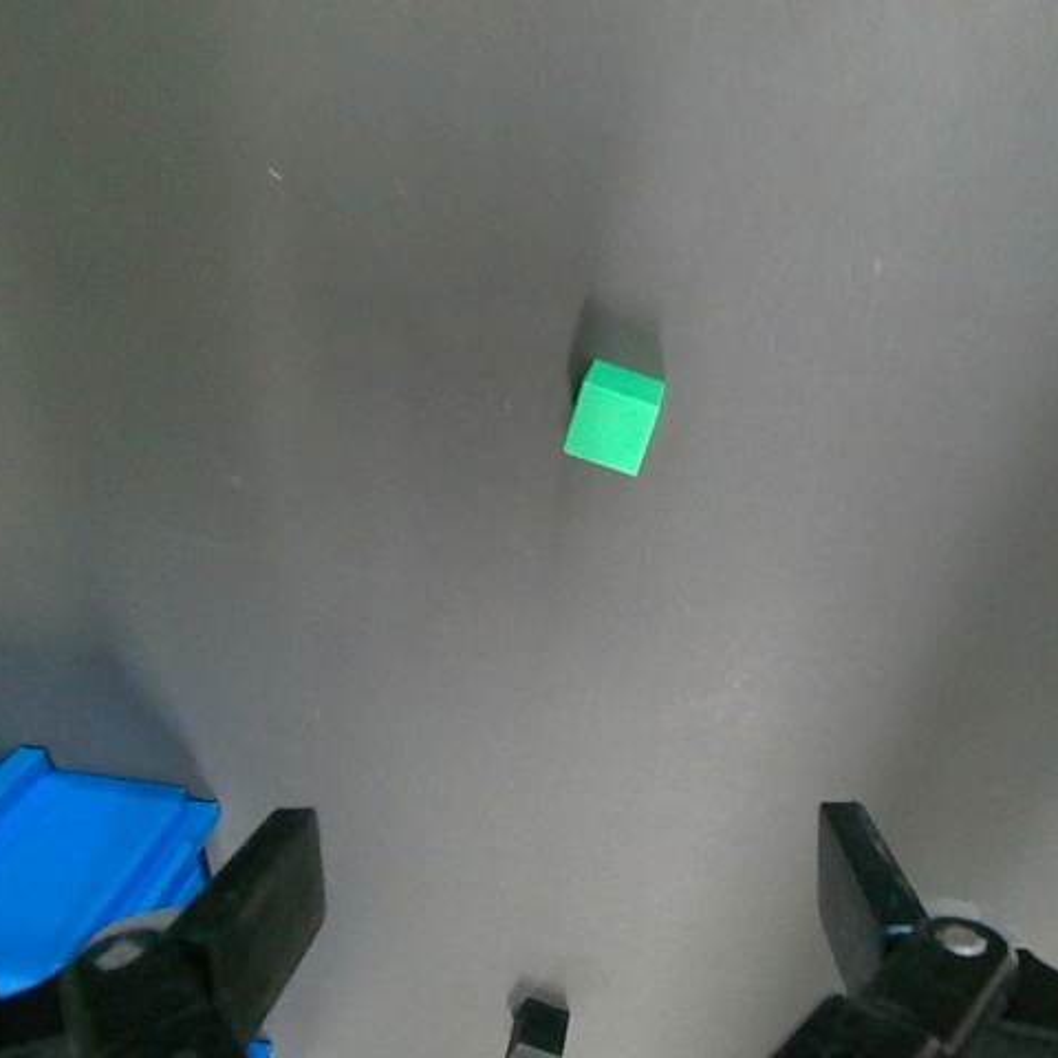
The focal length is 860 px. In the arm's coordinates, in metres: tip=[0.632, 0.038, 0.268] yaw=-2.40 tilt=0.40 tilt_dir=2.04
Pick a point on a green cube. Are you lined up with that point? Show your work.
Green cube: at (616, 408)
Going straight down, the gripper lands at: (667, 409)
Gap right in the picture ≈ -0.020 m
Gap up in the picture ≈ 0.010 m
Picture right, in the arm's axes = (cos(yaw), sin(yaw)) = (cos(-2.40), sin(-2.40)) = (-0.737, -0.675)
Picture up, in the arm's axes = (-sin(yaw), cos(yaw)) = (0.675, -0.737)
Move = gap right · picture right + gap up · picture up = -0.020 · (-0.737, -0.675) + 0.010 · (0.675, -0.737) = (0.021, 0.006) m
Goal = tip + move = (0.632, 0.038) + (0.021, 0.006) = (0.653, 0.044) m
Distance to move = √(0.021² + 0.006²) = 0.022 m
Lined up (within 0.02 m)? 0.022 ≥ 0.02, so no
